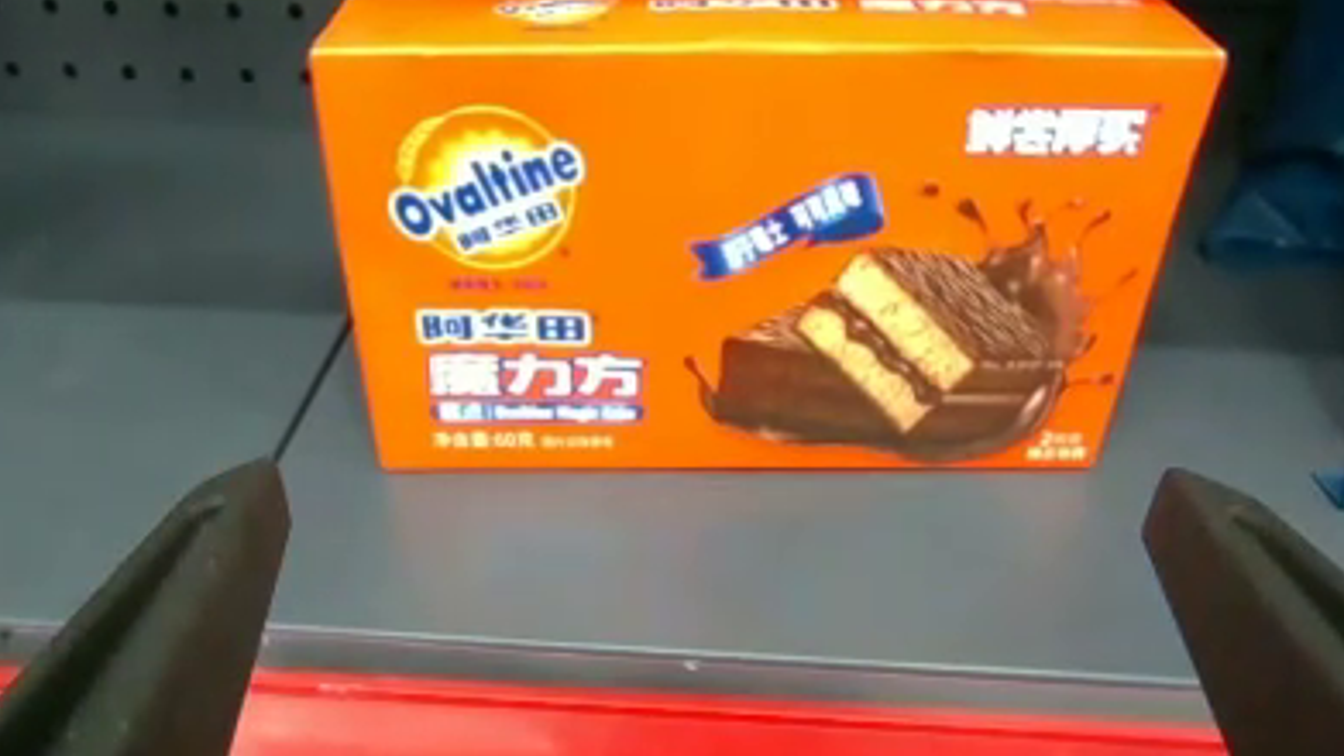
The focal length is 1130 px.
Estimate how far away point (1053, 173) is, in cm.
23.0
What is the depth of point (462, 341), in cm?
25.8
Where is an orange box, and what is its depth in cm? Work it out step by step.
Position in the image: (754, 228)
Edges: (338, 230), (1170, 230)
Size in the image = 1170 - 338 = 832 px
True size ~ 17.8 cm
Distance = focal length * true size / size in the image = 1130 * 17.8 / 832 = 24.2 cm
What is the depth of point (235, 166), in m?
0.425
